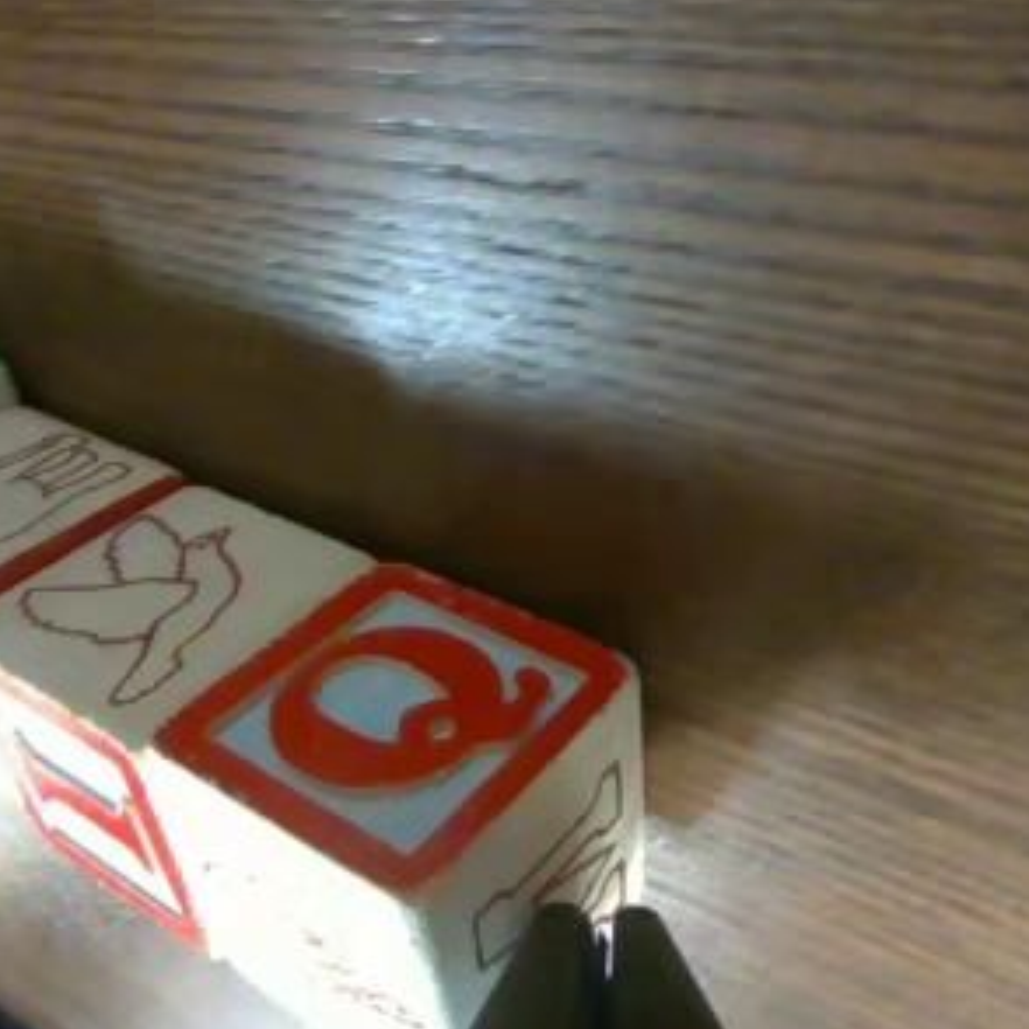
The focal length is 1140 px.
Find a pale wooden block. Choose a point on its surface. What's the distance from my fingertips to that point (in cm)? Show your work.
Where the fingertips would meet: at (590, 963), depth ≈ 9.5 cm
Pale wooden block: at (397, 775), depth ≈ 8.8 cm
Ahead = object depth - fingertip depth = 8.8 - 9.5 = -0.7 cm
Right of the fingertips ≈ -1.5 cm
Down from the fingertips ≈ -1.7 cm
Total distance = √(ahead² + right² + down²) = √((-0.7)² + (-1.5)² + (-1.7)²) = 2.4 cm
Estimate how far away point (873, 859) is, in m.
0.10
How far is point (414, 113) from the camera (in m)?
0.09
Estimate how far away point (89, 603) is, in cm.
10.6
